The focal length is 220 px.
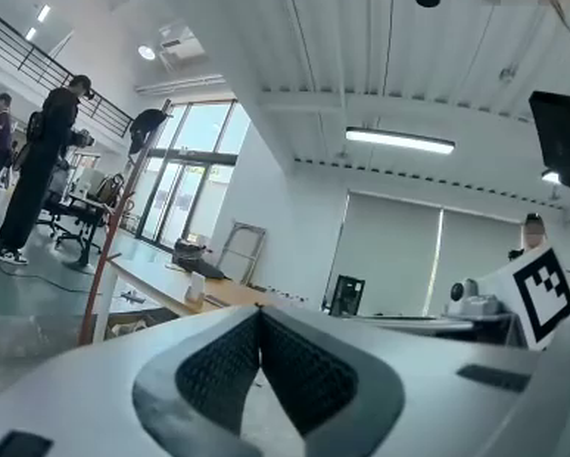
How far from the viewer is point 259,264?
4030 mm

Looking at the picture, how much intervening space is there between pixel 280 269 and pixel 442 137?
314.7 centimetres

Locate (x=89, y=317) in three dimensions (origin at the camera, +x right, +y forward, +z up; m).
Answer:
(-0.955, 0.850, -0.488)

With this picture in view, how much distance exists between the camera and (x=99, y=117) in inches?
166.93

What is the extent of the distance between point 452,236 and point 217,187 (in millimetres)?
4805

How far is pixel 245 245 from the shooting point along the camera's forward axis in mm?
4113

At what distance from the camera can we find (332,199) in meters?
3.96

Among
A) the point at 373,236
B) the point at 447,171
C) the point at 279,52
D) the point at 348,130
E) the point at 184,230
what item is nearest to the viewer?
the point at 279,52

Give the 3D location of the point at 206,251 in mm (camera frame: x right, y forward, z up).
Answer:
(-1536, 4264, -479)

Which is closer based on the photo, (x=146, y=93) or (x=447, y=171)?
(x=447, y=171)

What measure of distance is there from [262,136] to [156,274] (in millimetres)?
2353

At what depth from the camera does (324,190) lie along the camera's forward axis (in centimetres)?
400.4

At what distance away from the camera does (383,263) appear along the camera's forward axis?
3.77 meters

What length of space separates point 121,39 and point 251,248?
6434 millimetres

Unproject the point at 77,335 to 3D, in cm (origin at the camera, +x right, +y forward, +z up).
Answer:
(-134.9, 107.5, -78.2)

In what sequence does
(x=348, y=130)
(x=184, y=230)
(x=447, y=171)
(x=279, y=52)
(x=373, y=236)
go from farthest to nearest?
(x=184, y=230) > (x=373, y=236) > (x=447, y=171) > (x=348, y=130) > (x=279, y=52)

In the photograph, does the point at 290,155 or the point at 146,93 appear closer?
the point at 290,155

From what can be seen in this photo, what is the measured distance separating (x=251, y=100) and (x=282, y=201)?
2.12 metres

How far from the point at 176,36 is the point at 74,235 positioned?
464.4 cm

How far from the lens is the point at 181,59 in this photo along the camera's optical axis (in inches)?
179.65

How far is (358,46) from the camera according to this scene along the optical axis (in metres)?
1.48

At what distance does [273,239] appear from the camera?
13.317 feet

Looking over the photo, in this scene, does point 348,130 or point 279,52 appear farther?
point 348,130
